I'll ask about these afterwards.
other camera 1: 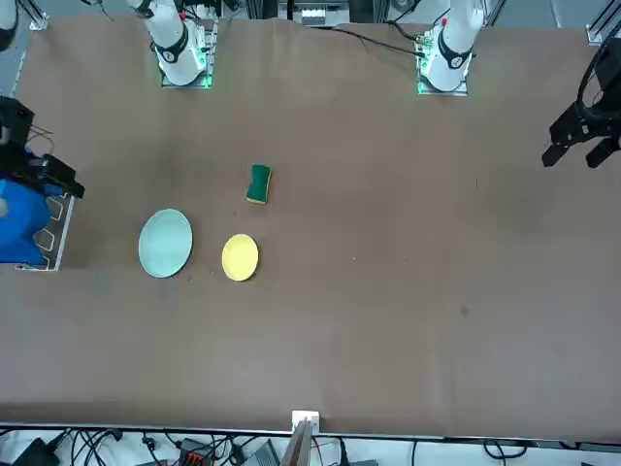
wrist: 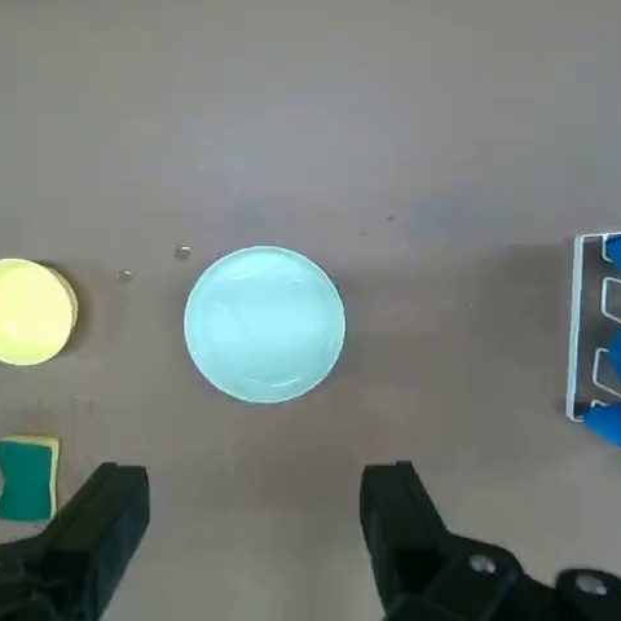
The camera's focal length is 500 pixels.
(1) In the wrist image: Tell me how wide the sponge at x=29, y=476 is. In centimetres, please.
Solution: 6.7
